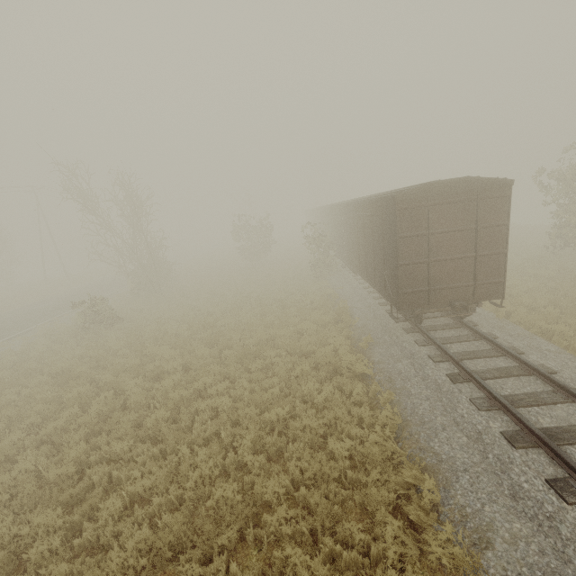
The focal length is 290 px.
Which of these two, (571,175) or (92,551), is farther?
(571,175)

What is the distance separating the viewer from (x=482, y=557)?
3.97 m

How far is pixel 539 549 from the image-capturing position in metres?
3.91

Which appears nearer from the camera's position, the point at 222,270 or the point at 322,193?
the point at 222,270

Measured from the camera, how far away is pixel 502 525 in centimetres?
424

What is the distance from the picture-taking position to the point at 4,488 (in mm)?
6305

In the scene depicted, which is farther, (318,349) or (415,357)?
(318,349)

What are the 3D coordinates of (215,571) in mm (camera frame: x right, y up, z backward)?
(-1110, -4338, -4414)

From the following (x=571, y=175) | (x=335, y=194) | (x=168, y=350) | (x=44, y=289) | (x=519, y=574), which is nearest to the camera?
(x=519, y=574)

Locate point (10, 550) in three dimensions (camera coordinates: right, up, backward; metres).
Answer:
(-4.70, -4.44, -4.87)

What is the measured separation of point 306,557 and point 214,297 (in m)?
17.5

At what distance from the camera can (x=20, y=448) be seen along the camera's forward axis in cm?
761

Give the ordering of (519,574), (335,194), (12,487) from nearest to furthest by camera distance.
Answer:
1. (519,574)
2. (12,487)
3. (335,194)

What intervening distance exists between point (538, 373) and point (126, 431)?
1039cm

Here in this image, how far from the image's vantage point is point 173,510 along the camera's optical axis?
568 cm

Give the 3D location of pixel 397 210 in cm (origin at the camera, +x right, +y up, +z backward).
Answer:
(327, 233, -860)

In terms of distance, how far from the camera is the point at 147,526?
5043 millimetres

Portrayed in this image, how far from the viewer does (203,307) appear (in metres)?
17.5

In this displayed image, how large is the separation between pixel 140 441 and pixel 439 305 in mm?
9704

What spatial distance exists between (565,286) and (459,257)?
827 cm

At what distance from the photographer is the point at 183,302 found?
19500 millimetres

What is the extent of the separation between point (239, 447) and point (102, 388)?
5.81 m

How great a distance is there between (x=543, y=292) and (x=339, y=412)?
507 inches
